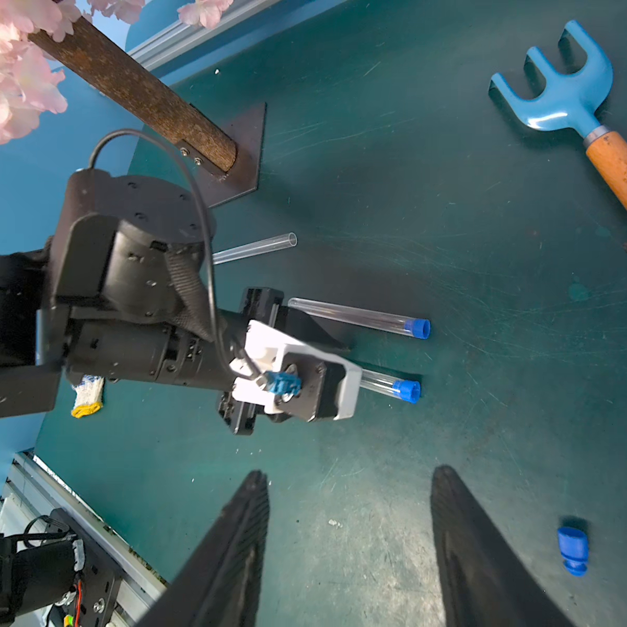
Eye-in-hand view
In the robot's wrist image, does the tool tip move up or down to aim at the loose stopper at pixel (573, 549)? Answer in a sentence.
Pointing the TCP at the loose stopper at pixel (573, 549) means moving it in the image down.

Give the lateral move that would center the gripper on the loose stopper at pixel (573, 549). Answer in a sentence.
The lateral offset of the loose stopper at pixel (573, 549) from the gripper fingertips is 13.7 centimetres to the right.

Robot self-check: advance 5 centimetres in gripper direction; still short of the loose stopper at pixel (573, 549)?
yes

